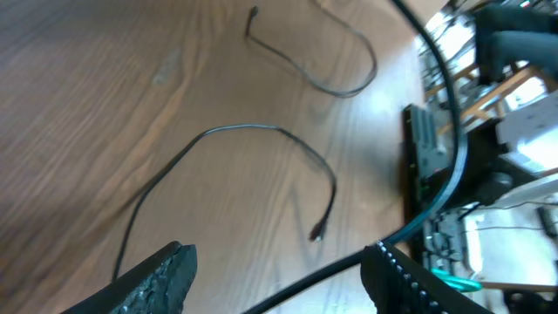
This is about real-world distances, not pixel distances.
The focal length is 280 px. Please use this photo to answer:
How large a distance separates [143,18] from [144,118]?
18.8 centimetres

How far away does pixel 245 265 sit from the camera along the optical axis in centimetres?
32.1

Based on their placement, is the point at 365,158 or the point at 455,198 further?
the point at 365,158

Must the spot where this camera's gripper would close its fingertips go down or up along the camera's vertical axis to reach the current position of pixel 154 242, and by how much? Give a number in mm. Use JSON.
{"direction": "down", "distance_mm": 56}

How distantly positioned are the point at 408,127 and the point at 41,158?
0.561 metres

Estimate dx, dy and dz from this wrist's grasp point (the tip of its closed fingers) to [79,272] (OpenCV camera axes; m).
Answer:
(-0.187, 0.074, 0.166)

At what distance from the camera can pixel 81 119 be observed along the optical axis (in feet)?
1.077

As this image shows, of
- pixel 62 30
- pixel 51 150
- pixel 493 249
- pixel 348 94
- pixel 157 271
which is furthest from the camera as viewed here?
pixel 493 249

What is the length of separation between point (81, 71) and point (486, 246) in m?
2.053

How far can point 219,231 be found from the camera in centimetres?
32.8

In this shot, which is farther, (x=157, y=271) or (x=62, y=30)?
(x=62, y=30)

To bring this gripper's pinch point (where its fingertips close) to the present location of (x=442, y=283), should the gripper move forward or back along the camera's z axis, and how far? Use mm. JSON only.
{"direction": "back", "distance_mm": 29}

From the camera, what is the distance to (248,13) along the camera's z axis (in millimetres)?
543

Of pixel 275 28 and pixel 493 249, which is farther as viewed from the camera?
pixel 493 249

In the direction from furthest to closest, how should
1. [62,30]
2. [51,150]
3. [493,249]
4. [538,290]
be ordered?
1. [493,249]
2. [538,290]
3. [62,30]
4. [51,150]

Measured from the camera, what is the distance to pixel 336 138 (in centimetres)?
47.4

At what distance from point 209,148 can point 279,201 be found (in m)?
0.115

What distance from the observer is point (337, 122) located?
0.493 meters

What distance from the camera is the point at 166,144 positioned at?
0.354 m

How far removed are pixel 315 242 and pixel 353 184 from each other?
0.397ft

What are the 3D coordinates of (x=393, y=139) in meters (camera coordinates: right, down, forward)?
(0.211, -0.034, 0.531)

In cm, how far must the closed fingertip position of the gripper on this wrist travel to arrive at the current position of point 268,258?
25.5

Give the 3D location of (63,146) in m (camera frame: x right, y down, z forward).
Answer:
(-0.239, -0.012, 0.308)

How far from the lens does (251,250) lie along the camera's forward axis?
332mm

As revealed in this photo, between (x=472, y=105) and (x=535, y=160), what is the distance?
67.15 inches

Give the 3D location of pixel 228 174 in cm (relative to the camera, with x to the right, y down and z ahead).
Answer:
(-6.8, 2.2, 36.8)

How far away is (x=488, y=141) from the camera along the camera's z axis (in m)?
0.353
